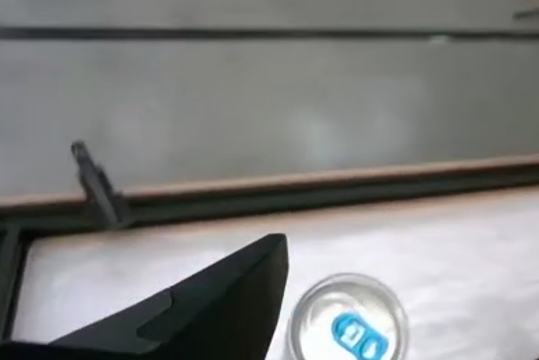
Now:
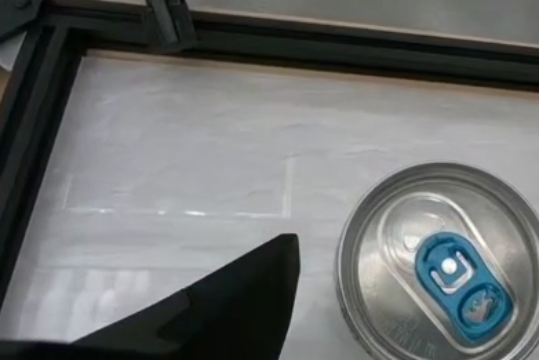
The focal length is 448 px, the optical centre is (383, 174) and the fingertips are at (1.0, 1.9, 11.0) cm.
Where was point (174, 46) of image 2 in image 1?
[116, 225]
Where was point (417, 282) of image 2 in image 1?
[335, 343]
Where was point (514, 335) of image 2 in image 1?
out of view
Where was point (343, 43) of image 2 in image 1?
[253, 197]
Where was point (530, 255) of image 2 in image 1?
[393, 316]
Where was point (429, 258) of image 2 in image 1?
[339, 327]
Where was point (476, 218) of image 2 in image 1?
[363, 302]
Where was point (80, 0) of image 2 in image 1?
[26, 205]
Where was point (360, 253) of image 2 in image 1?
[300, 335]
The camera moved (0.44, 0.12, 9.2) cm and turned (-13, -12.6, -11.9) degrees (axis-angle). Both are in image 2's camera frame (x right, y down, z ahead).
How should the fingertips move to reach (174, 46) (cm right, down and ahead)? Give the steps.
In image 1: (116, 225)
Lens distortion: small
Corrected for the turn = (116, 225) rotated by (13, 12.6, 11.9) degrees = (239, 81)
Disparity in x = 239 - 174 = 65 px
Pixels from centre = 239 - 383 = -144 px
Depth = (focal length * move right - pixels from centre * move ahead) / disparity = (448 * 0.44 - (-144) * 9.2) / 65 = (197.12 - (-1324.8)) / 65 = 1521.92 / 65 = 23.4 cm
Right of the camera = (x - centre x) * depth / focal length = (174 - 383) * 23.4 / 448 = -10.9 cm
Down from the camera = (y - centre y) * depth / focal length = (46 - 174) * 23.4 / 448 = -6.7 cm
From the fingertips = (right, down, depth) - fingertips = (-10.9, -6.7, 23.4) - (1.0, 1.9, 11.0) = (-11.9, -8.6, 12.4) cm
If I closed now, would that point be between the fingertips? no
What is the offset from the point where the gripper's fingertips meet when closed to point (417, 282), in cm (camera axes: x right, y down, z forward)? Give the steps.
In image 1: (335, 343)
Lens distortion: small
Corrected for the turn = (335, 343) rotated by (13, 12.6, 11.9) degrees = (412, 231)
Disparity in y = 231 - 282 = -51 px
Pixels from centre = 231 - 174 = 57 px
Depth = (focal length * move down - pixels from centre * move ahead) / disparity = (448 * 0.12 - 57 * 9.2) / (-51) = (53.76 - 524.4) / (-51) = -470.64 / (-51) = 9.2 cm
Right of the camera = (x - centre x) * depth / focal length = (417 - 383) * 9.2 / 448 = 0.7 cm
Down from the camera = (y - centre y) * depth / focal length = (282 - 174) * 9.2 / 448 = 2.2 cm
From the fingertips = (right, down, depth) - fingertips = (0.7, 2.2, 9.2) - (1.0, 1.9, 11.0) = (-0.3, 0.3, -1.8) cm
If I closed now, would that point be between the fingertips? yes
